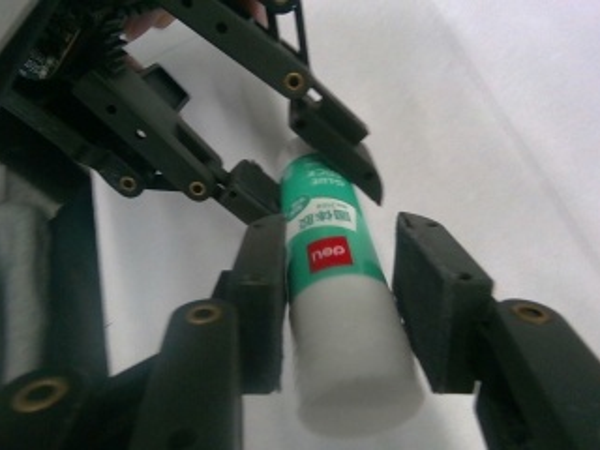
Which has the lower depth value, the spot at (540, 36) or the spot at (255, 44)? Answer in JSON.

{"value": "spot at (255, 44)"}

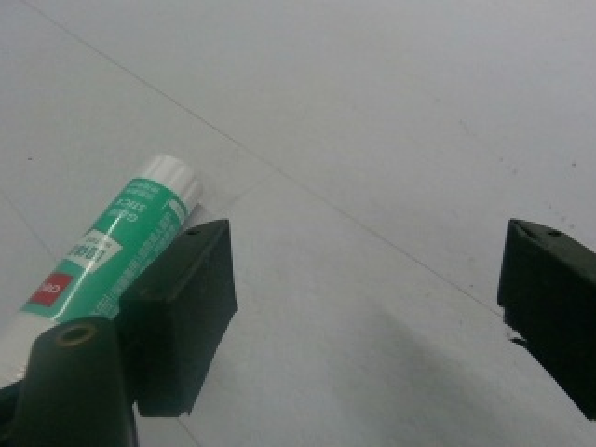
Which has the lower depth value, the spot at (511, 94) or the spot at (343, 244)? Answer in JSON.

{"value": "spot at (343, 244)"}

